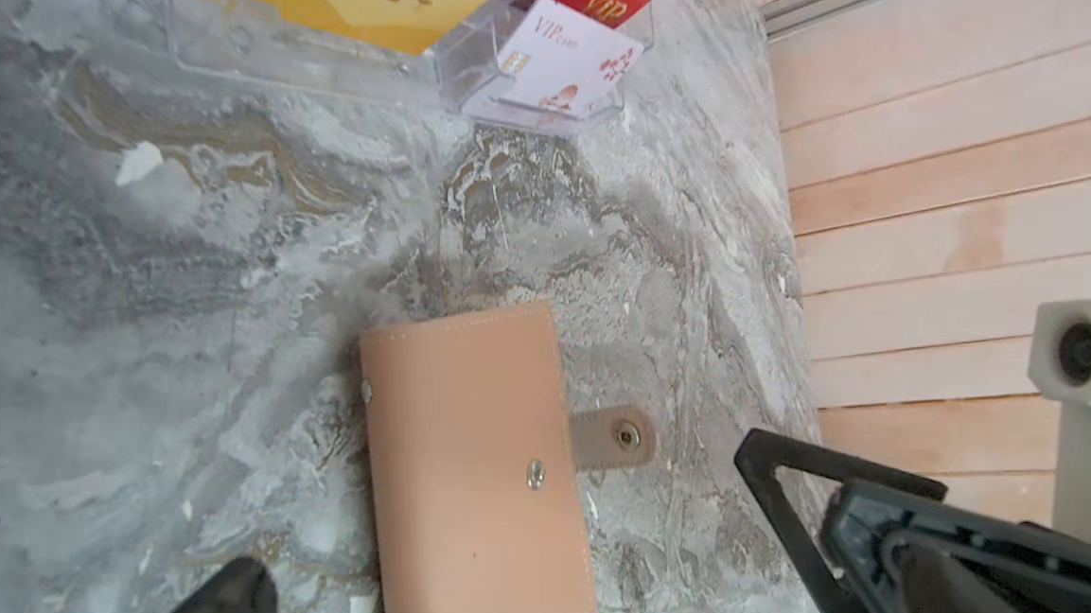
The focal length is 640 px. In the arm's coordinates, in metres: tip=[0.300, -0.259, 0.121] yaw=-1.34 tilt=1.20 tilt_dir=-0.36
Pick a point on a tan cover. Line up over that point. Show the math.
Tan cover: pixel (482, 540)
Spot straight below the gripper: (190, 568)
Gap right in the image ≈ 0.069 m
Gap up in the image ≈ 0.004 m
Image right, in the arm's axes = (cos(yaw), sin(yaw)) = (cos(-1.34), sin(-1.34)) = (0.229, -0.973)
Image up, in the arm's axes = (-sin(yaw), cos(yaw)) = (0.973, 0.229)
Move = gap right × image right + gap up × image up = 0.069 × (0.229, -0.973) + 0.004 × (0.973, 0.229) = (0.020, -0.066) m
New position = tip + move = (0.300, -0.259) + (0.020, -0.066) = (0.320, -0.325) m
Distance to move = √(0.020² + (-0.066)²) = 0.069 m
Lined up before the move (within 0.02 m)? 0.069 ≥ 0.02, so no
